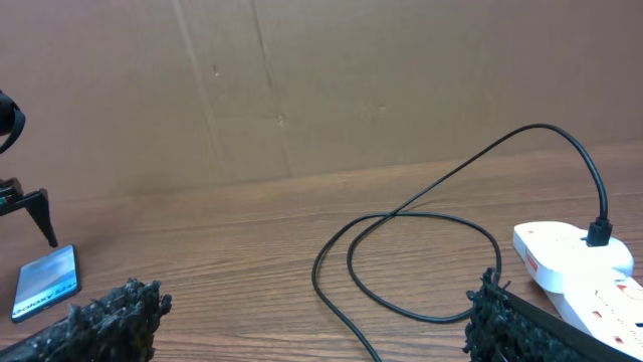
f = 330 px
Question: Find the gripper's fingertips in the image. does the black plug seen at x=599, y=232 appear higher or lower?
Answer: higher

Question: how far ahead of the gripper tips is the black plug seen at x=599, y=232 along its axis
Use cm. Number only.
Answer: 15.1

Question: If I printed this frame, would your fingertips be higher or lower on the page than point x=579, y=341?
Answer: higher

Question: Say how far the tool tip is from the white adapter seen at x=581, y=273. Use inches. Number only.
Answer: 10.7

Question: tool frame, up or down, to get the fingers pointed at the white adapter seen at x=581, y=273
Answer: down

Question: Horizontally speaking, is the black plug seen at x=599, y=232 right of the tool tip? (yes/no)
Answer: yes

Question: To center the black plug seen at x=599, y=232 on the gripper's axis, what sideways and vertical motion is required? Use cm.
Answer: right: 22.7 / down: 7.7

